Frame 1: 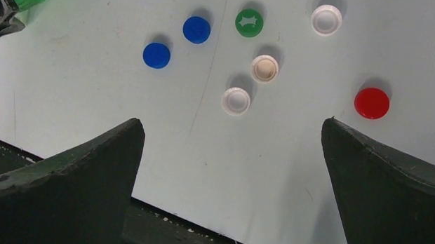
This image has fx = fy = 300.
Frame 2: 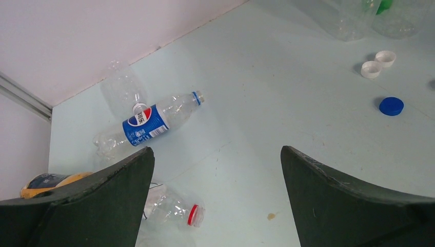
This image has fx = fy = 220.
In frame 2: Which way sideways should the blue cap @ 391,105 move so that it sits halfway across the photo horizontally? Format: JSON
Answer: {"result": "left"}
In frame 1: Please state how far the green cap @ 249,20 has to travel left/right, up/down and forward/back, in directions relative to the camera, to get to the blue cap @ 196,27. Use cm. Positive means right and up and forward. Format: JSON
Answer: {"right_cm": -6.0, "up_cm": -0.5, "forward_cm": 1.6}
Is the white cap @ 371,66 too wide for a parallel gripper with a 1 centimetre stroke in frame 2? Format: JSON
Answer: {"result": true}
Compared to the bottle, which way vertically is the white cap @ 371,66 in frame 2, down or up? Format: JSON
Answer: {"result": "up"}
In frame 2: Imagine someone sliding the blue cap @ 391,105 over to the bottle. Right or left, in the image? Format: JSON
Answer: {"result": "left"}
